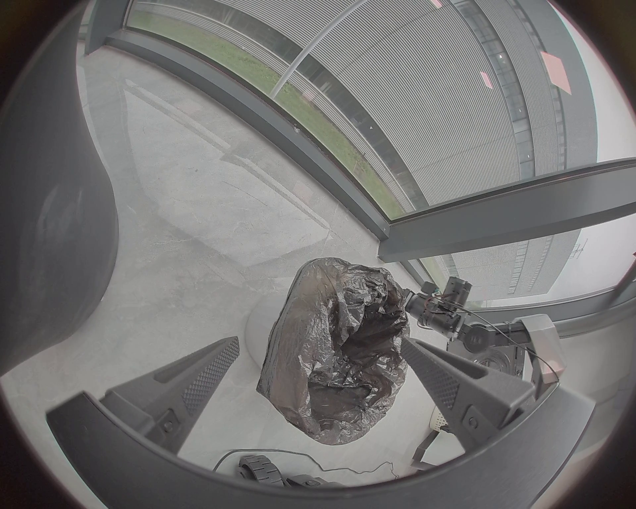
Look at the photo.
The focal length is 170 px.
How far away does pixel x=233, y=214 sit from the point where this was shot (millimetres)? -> The camera is 331 mm from pixel x=233, y=214.
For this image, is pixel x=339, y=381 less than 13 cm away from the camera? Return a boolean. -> False
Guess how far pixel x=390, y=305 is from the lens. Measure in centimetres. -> That's 26 cm.
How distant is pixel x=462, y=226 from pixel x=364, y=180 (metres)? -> It's about 0.35 m.
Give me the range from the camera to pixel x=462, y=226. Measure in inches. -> It's 17 in away.
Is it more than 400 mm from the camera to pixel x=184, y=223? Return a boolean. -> False
